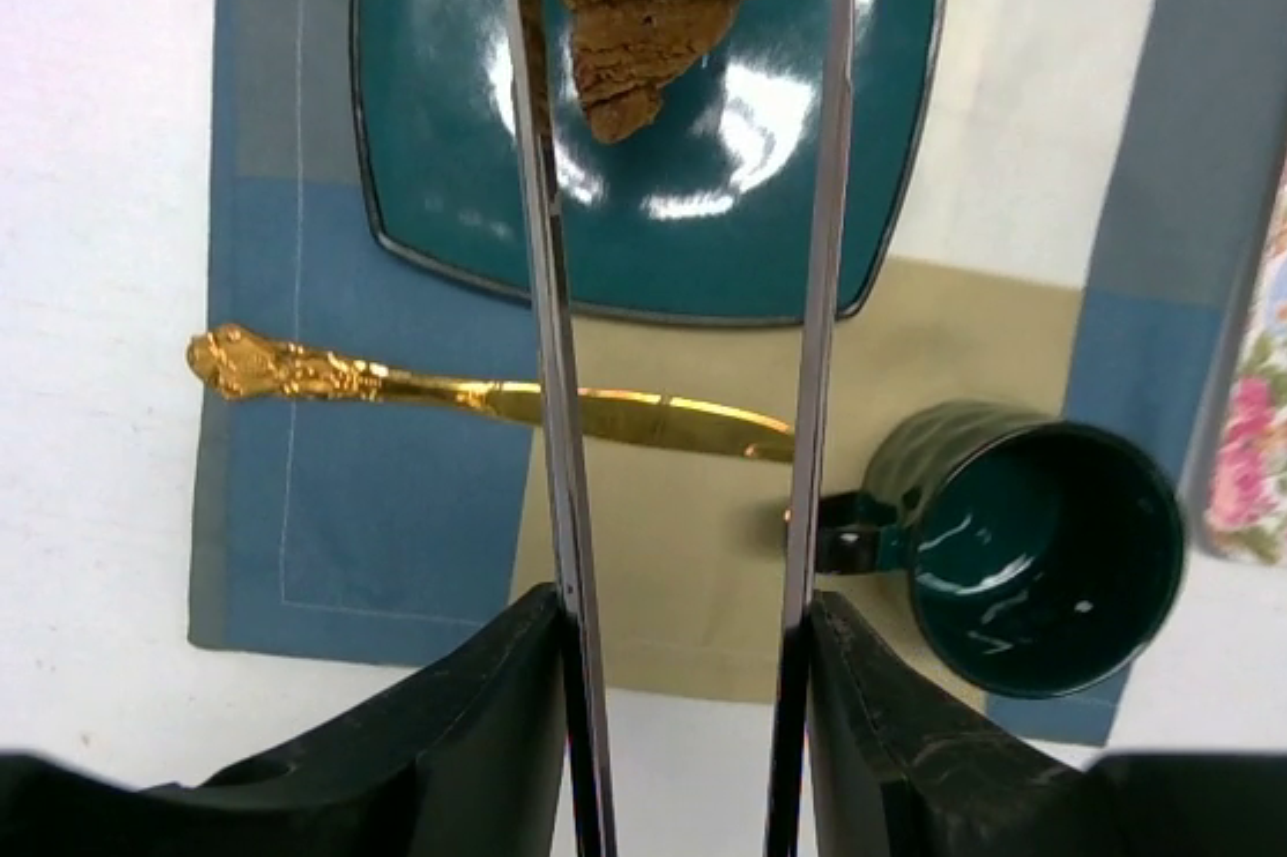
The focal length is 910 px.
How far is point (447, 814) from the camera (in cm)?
8.3
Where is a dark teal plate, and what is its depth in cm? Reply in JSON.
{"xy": [689, 211], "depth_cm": 30.9}
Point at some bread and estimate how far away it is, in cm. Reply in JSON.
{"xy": [625, 61], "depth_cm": 23.7}
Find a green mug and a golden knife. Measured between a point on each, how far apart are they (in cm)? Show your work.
Green mug: at (1033, 532), depth ≈ 35.3 cm
Golden knife: at (239, 361), depth ≈ 32.1 cm
Difference in the image plane ≈ 30.0 cm
Depth difference = 35.3 - 32.1 = 3.2 cm
Distance = √(difference in the image plane² + depth difference²) = √(30.0² + 3.2²) = 30.2 cm
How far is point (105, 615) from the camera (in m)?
0.34
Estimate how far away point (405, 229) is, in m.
0.30
